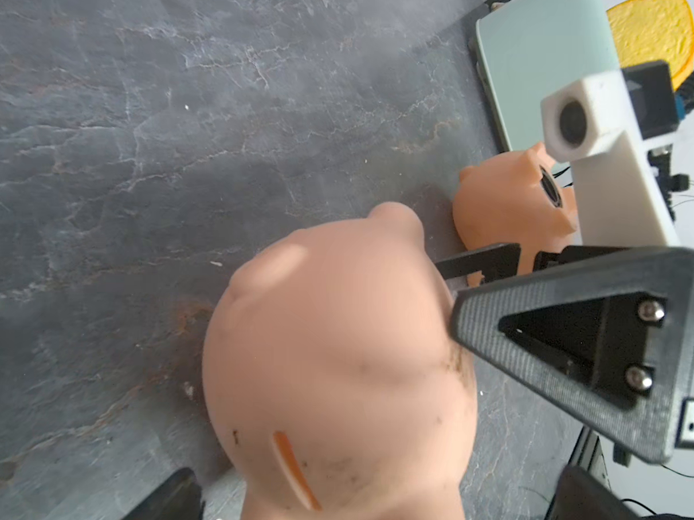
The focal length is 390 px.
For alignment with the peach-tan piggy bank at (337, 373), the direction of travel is left.
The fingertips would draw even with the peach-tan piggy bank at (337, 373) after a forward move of 0.02 m.
